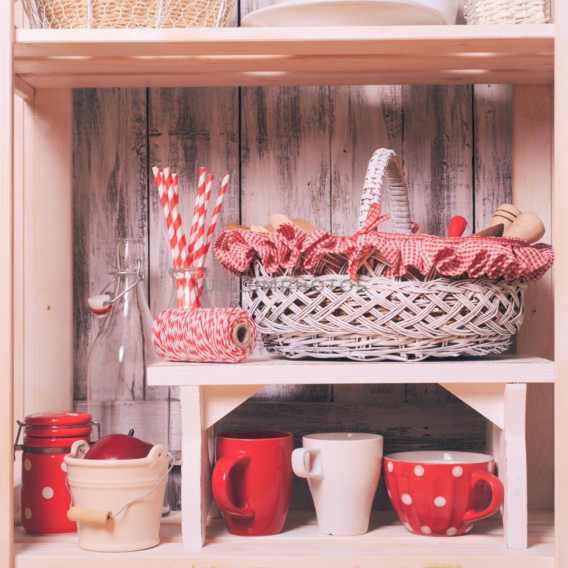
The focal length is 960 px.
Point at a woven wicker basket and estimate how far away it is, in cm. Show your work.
Location: (381, 301)
Edge pixels: (242, 297), (522, 306)
Size in pixels = √((522 - 242)² + (306 - 297)²) = 280 px
Real size ≈ 28.9 cm
Depth = focal length · real size / size in pixels = 960 · 28.9 / 280 = 99.1 cm
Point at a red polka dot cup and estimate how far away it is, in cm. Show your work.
Location: (442, 491)
Edge pixels: (387, 486), (502, 495)
Size in pixels = √((502 - 387)² + (495 - 486)²) = 115 px
Real size ≈ 12.1 cm
Depth = focal length · real size / size in pixels = 960 · 12.1 / 115 = 101.0 cm
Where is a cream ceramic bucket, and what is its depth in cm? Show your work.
Location: (113, 496)
Edge pixels: (83, 440), (133, 549)
Size in pixels = √((133 - 83)² + (549 - 440)²) = 120 px
Real size ≈ 12.3 cm
Depth = focal length · real size / size in pixels = 960 · 12.3 / 120 = 98.4 cm
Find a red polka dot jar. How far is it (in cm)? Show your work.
Location: (48, 469)
Edge pixels: (40, 534), (56, 412)
Size in pixels = √((56 - 40)² + (534 - 412)²) = 123 px
Real size ≈ 13.5 cm
Depth = focal length · real size / size in pixels = 960 · 13.5 / 123 = 105.4 cm
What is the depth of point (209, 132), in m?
1.258
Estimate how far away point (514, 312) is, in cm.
101.0
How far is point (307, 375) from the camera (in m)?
0.989
